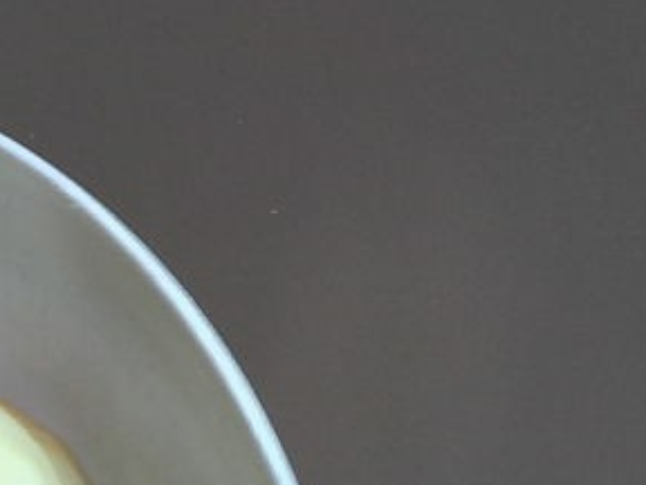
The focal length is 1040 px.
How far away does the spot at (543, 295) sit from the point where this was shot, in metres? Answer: 0.328 metres.
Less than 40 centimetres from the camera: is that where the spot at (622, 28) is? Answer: Yes.
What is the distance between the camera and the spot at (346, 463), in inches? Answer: 13.9 inches.
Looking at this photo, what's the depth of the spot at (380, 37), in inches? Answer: 13.3 inches.
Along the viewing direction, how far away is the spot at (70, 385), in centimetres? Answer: 17.4 centimetres.
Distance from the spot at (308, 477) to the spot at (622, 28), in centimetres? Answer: 17.8 centimetres.
